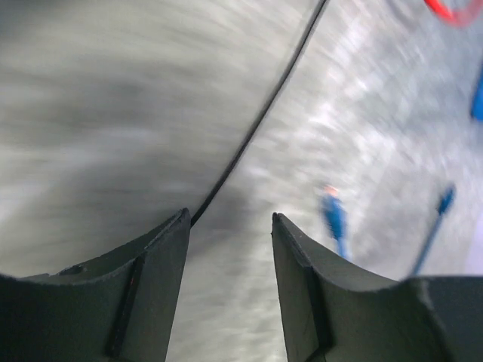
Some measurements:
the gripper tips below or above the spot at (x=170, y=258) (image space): above
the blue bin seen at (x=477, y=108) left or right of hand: right
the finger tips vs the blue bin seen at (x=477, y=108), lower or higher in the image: lower
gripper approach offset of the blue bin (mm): 219
